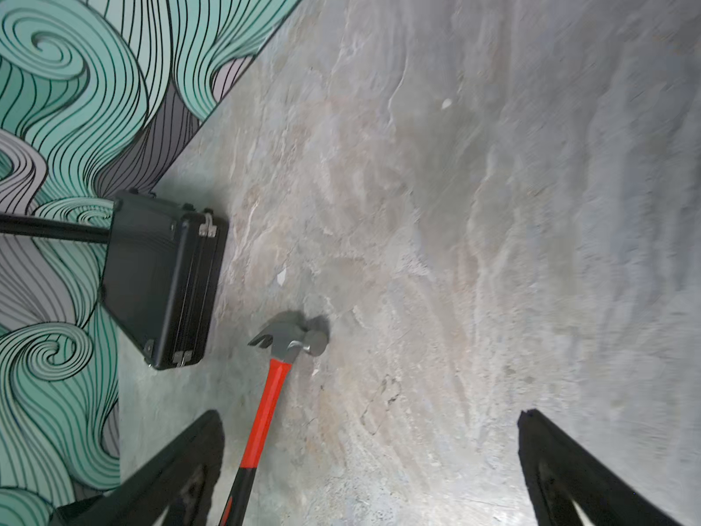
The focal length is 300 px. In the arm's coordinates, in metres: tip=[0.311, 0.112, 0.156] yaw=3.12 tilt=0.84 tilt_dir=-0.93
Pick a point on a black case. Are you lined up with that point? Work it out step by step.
Black case: pixel (166, 239)
Spot straight below the gripper: (482, 363)
Gap right in the image ≈ -0.397 m
Gap up in the image ≈ 0.124 m
Image right, in the arm's axes = (cos(yaw), sin(yaw)) = (cos(3.12), sin(3.12)) = (-1.000, 0.022)
Image up, in the arm's axes = (-sin(yaw), cos(yaw)) = (-0.022, -1.000)
Move = gap right × image right + gap up × image up = -0.397 × (-1.000, 0.022) + 0.124 × (-0.022, -1.000) = (0.394, -0.133) m
Goal = tip + move = (0.311, 0.112) + (0.394, -0.133) = (0.705, -0.021) m
Distance to move = √(0.394² + (-0.133)²) = 0.416 m
Lined up (within 0.02 m)? 0.416 ≥ 0.02, so no
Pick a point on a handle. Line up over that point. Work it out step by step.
Handle: pixel (242, 486)
Spot straight below the gripper: (482, 363)
Gap right in the image ≈ -0.224 m
Gap up in the image ≈ -0.126 m
Image right, in the arm's axes = (cos(yaw), sin(yaw)) = (cos(3.12), sin(3.12)) = (-1.000, 0.022)
Image up, in the arm's axes = (-sin(yaw), cos(yaw)) = (-0.022, -1.000)
Move = gap right × image right + gap up × image up = -0.224 × (-1.000, 0.022) + (-0.126) × (-0.022, -1.000) = (0.227, 0.121) m
Goal = tip + move = (0.311, 0.112) + (0.227, 0.121) = (0.538, 0.233) m
Distance to move = √(0.227² + 0.121²) = 0.257 m
Lined up to begin with (within 0.02 m)? 0.257 ≥ 0.02, so no
